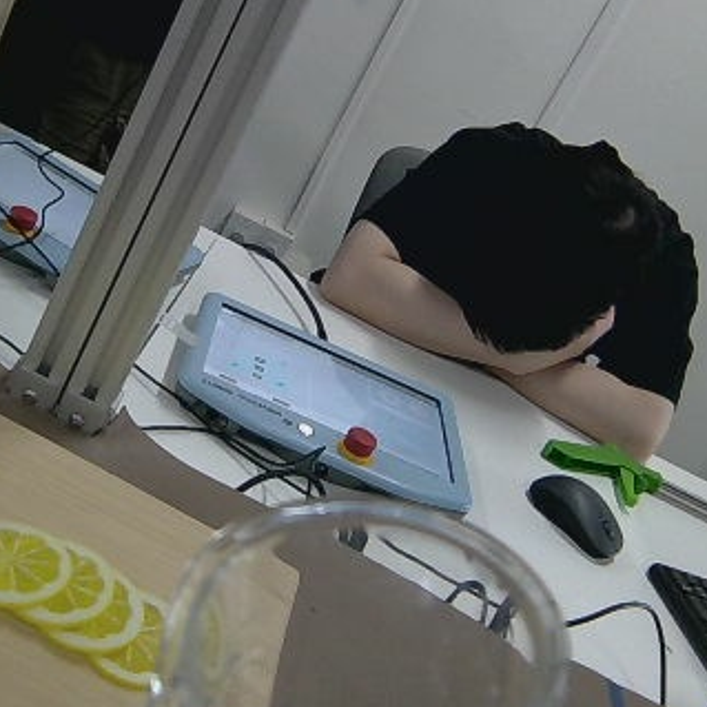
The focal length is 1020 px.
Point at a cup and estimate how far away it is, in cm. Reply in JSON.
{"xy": [337, 630], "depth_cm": 14.5}
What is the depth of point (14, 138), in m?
1.24
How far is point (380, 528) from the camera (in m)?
0.15
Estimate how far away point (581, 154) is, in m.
1.27
